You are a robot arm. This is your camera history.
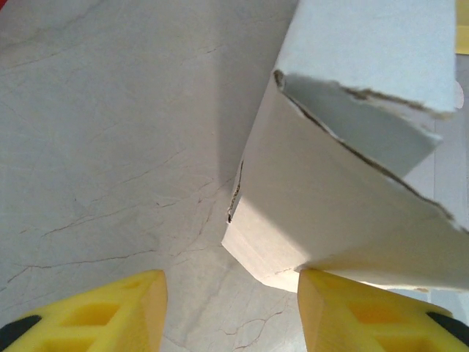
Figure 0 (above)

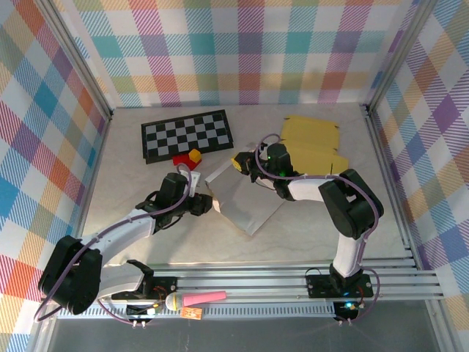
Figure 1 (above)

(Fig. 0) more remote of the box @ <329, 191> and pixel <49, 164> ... pixel <49, 164>
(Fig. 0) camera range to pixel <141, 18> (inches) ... 8
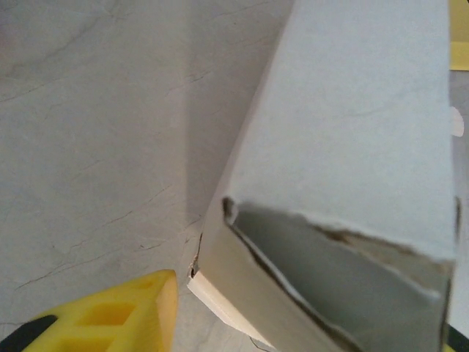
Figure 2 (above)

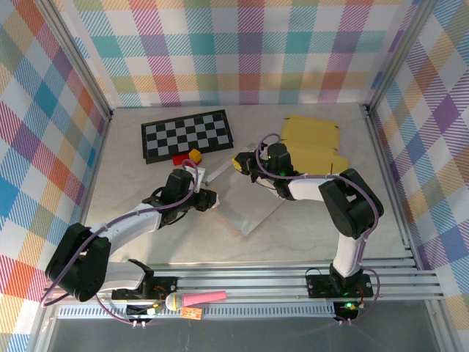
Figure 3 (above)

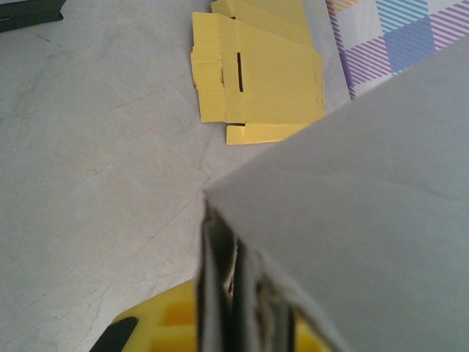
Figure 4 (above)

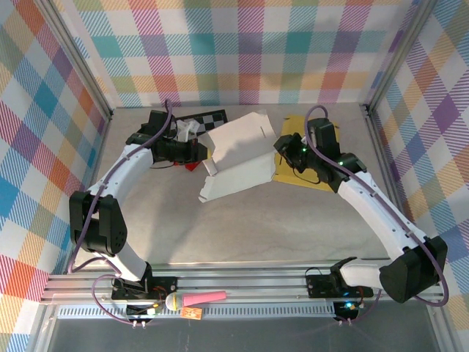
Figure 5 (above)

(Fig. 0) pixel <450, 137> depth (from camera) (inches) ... 10
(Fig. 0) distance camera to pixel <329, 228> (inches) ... 3
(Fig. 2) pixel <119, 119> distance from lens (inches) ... 7
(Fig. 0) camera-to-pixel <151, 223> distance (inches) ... 6
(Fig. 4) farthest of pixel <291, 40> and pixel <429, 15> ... pixel <429, 15>
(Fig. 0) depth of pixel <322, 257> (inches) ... 3
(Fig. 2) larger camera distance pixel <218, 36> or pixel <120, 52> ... pixel <218, 36>
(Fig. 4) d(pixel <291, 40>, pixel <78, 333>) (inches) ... 18
